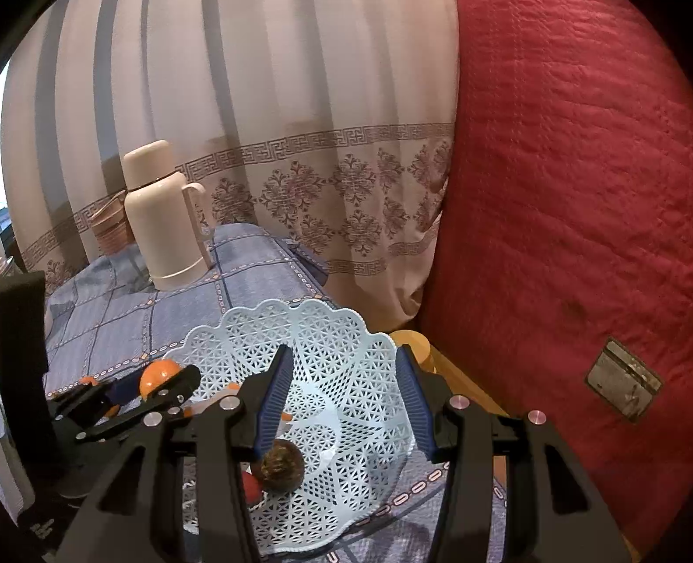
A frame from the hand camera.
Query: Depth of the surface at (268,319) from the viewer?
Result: roughly 25.5 cm
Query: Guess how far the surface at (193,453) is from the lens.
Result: roughly 6.1 cm
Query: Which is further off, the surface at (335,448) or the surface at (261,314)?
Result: the surface at (261,314)
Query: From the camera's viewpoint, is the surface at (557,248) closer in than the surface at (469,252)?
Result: yes
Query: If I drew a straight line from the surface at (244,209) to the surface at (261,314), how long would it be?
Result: roughly 49.0 cm
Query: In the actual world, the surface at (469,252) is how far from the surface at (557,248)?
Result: roughly 34.0 cm
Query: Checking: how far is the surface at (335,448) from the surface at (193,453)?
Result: roughly 15.0 cm
